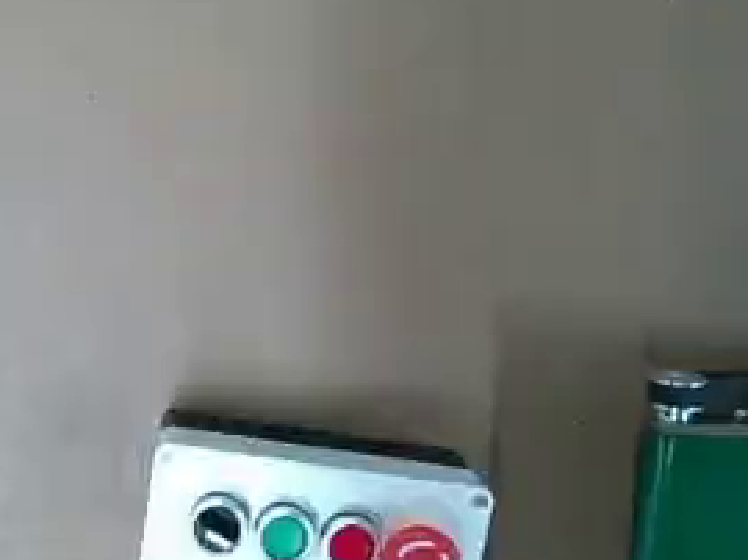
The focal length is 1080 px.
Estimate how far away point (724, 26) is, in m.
0.556
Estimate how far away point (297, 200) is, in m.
0.570
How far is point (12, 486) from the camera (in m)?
0.599
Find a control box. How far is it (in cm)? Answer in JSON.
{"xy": [264, 508], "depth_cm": 53.1}
